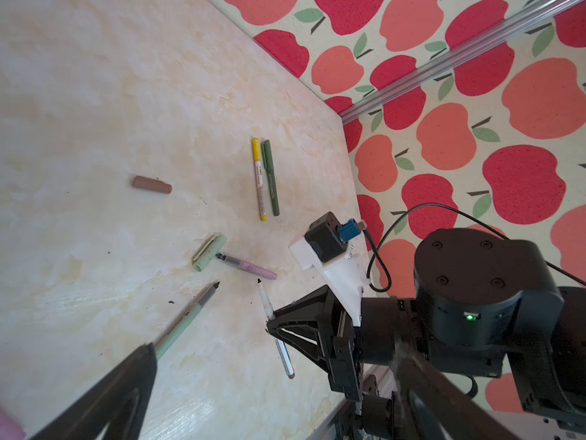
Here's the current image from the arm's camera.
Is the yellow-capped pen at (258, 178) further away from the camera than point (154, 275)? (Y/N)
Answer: Y
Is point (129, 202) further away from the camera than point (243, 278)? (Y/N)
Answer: N
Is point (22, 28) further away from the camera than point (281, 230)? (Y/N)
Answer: N
